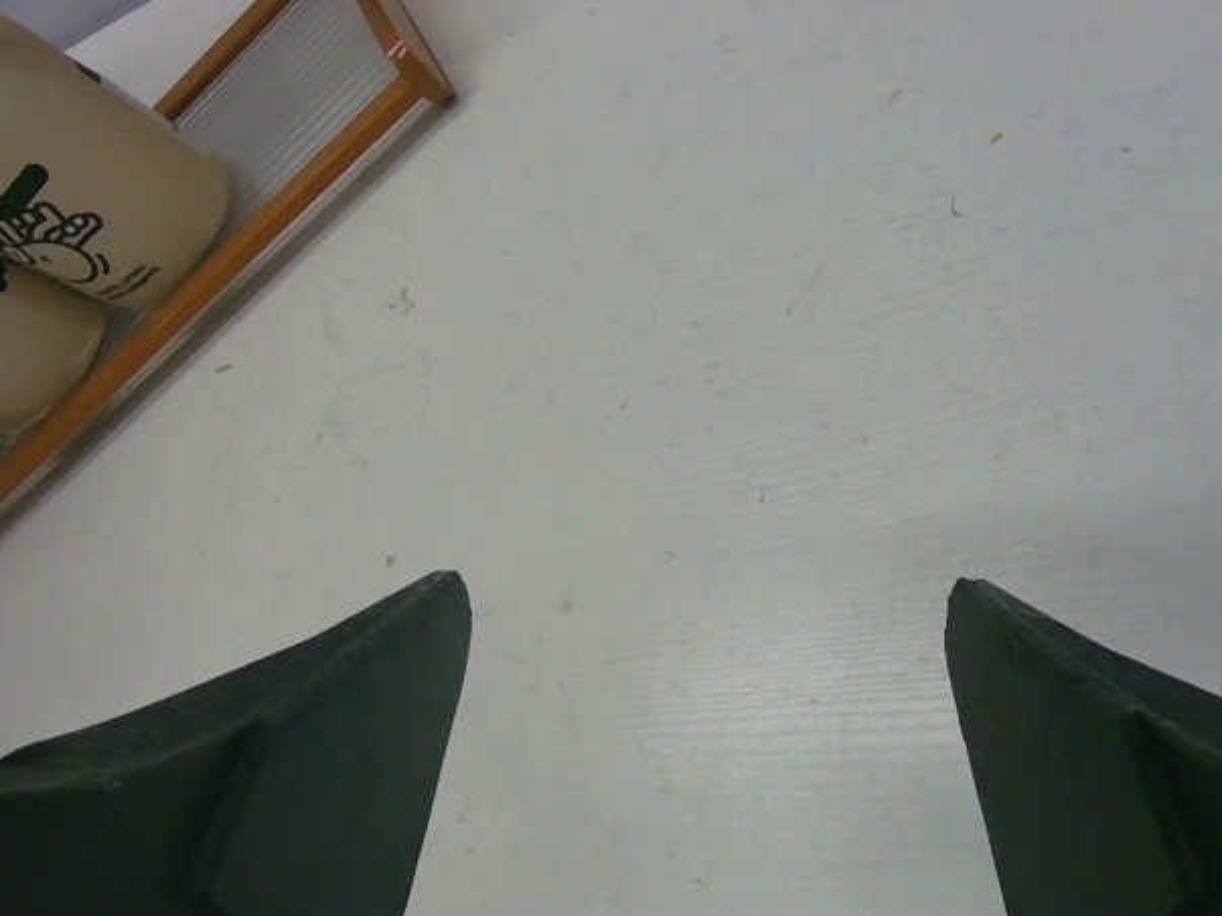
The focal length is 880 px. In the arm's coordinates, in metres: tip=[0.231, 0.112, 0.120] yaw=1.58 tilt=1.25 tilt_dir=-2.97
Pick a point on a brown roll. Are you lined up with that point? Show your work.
Brown roll: at (29, 161)
Spot straight below the gripper: (900, 677)
Gap right in the image ≈ -0.355 m
Gap up in the image ≈ 0.235 m
Image right, in the arm's axes = (cos(yaw), sin(yaw)) = (cos(1.58), sin(1.58)) = (-0.009, 1.000)
Image up, in the arm's axes = (-sin(yaw), cos(yaw)) = (-1.000, -0.009)
Move = gap right × image right + gap up × image up = -0.355 × (-0.009, 1.000) + 0.235 × (-1.000, -0.009) = (-0.232, -0.357) m
New position = tip + move = (0.231, 0.112) + (-0.232, -0.357) = (-0.001, -0.245) m
Length of the move = √((-0.232)² + (-0.357)²) = 0.426 m
Lined up (within 0.02 m)? 0.426 ≥ 0.02, so no
